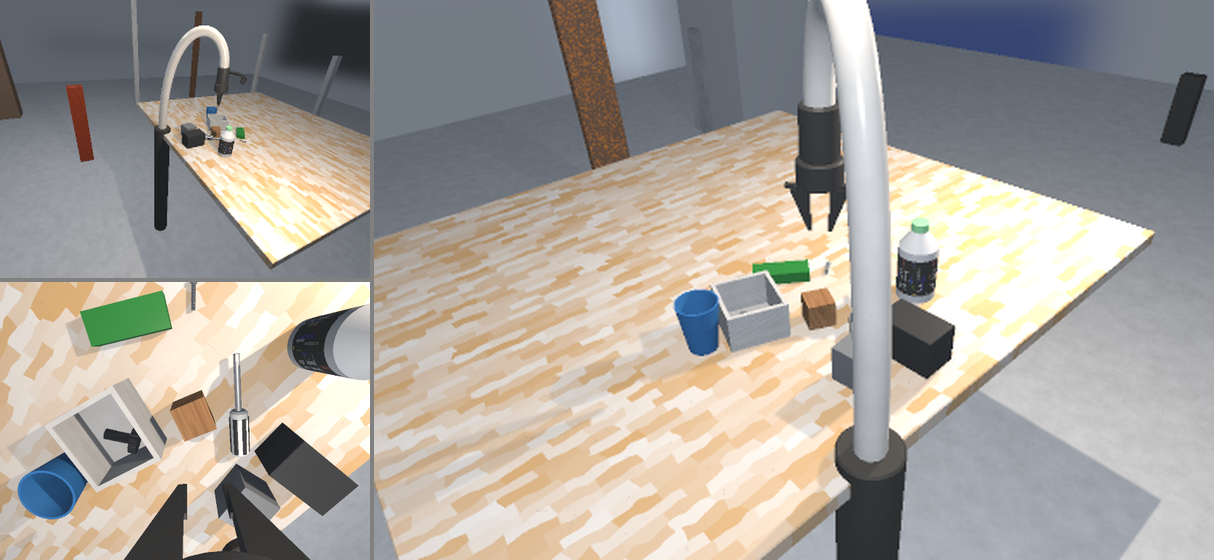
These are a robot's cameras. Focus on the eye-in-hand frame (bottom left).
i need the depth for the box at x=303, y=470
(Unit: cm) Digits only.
26.4

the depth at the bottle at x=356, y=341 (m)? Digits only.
0.171

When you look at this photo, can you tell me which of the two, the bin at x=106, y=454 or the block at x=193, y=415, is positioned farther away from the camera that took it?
bin

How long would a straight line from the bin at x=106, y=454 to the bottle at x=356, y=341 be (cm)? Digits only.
33.2

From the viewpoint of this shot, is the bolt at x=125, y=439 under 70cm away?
yep

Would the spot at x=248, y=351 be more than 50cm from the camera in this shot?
nope

